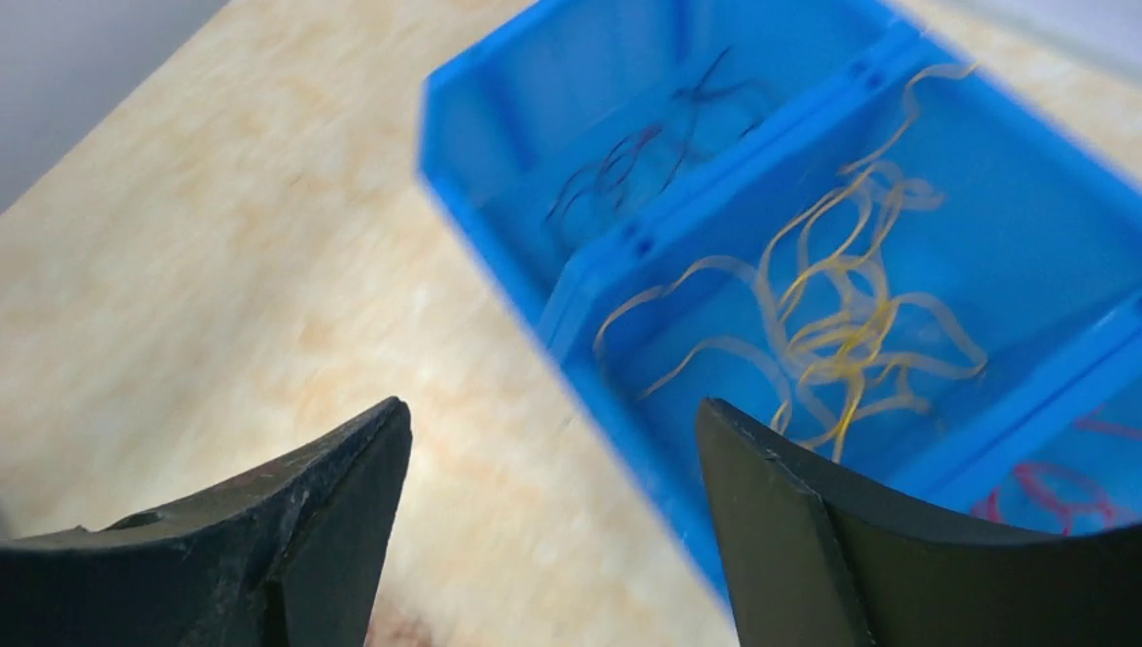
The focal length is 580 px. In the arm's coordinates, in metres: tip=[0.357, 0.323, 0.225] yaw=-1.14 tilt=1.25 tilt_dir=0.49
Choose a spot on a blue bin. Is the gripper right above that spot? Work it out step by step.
Blue bin: at (1021, 252)
Where the gripper would land: (617, 491)
Error right in the picture: about 0.209 m
Error up in the picture: about 0.104 m
Picture right, in the arm's axes = (cos(yaw), sin(yaw)) = (cos(-1.14), sin(-1.14)) = (0.418, -0.909)
Picture up, in the arm's axes = (-sin(yaw), cos(yaw)) = (0.909, 0.418)
Move = error right * picture right + error up * picture up = 0.209 * (0.418, -0.909) + 0.104 * (0.909, 0.418) = (0.182, -0.147) m
Goal = tip + move = (0.357, 0.323) + (0.182, -0.147) = (0.539, 0.176) m
Distance to move = sqrt(0.182^2 + (-0.147)^2) = 0.234 m
Lined up (within 0.02 m)? 0.234 >= 0.02, so no
